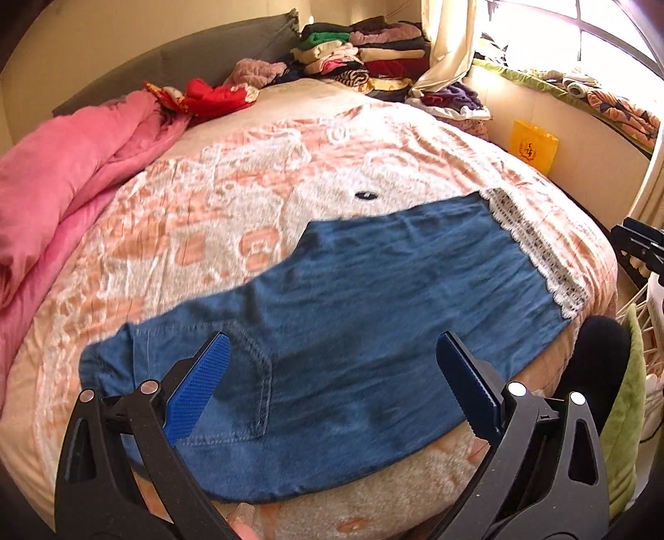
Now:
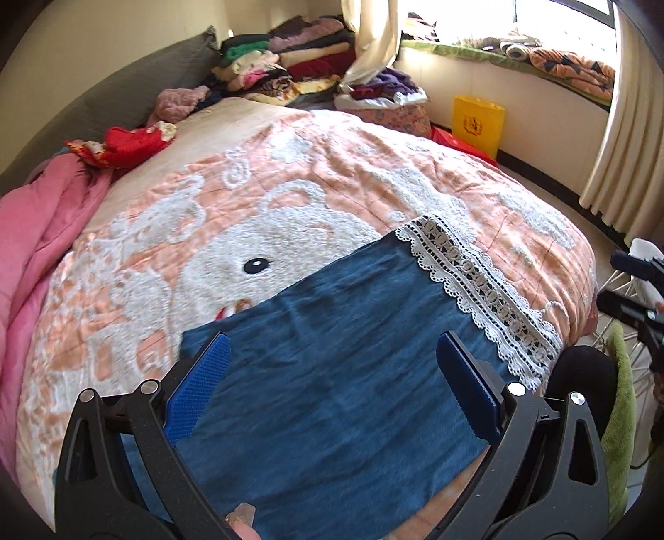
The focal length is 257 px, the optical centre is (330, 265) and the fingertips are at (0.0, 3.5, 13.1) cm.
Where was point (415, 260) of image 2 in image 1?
[491, 213]
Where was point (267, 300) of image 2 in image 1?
[383, 215]
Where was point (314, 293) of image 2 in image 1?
[423, 214]
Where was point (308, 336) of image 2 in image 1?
[420, 239]
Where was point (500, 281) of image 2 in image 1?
[548, 241]
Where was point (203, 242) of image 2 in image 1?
[313, 173]
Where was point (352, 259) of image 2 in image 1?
[449, 202]
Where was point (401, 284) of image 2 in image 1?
[483, 223]
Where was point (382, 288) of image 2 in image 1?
[471, 221]
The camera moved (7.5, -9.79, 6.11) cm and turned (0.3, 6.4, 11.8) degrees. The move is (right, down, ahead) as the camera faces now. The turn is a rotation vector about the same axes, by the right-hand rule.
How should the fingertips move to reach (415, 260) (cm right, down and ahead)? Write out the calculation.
Match in image 1: (491, 213)
Lens distortion: too large to triangulate
Estimated depth ≈ 23.5 cm
Right of the camera ≈ 8.1 cm
Down from the camera ≈ -0.5 cm
From the fingertips = (right, down, depth) − fingertips = (8.1, -0.5, 23.5) − (0.0, 3.5, 13.1) = (8.1, -4.0, 10.4) cm
Between the fingers? no
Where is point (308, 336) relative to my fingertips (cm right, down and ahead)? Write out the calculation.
Match in image 1: (420, 239)
Lens distortion: small
Without the rotation = (420, 239) rotated by (-0.3, -6.4, -11.8) degrees = (382, 227)
Shift in y = 227 − 336 = -109 px
Pixels from centre = 227 − 265 = -38 px
Depth = (focal length × move down − pixels from centre × move ahead) / shift = (257 × (-9.79) − (-38) × 6.11) / (-109) = (-2516.03 − (-232.18)) / (-109) = -2283.85 / (-109) = 21.0 cm
Right of the camera = (x − centre x) × depth / focal length = (308 − 330) × 21.0 / 257 = -1.8 cm
Down from the camera = (y − centre y) × depth / focal length = (336 − 265) × 21.0 / 257 = 5.8 cm
From the fingertips = (right, down, depth) − fingertips = (-1.8, 5.8, 21.0) − (0.0, 3.5, 13.1) = (-1.8, 2.3, 7.9) cm
Between the fingers? no
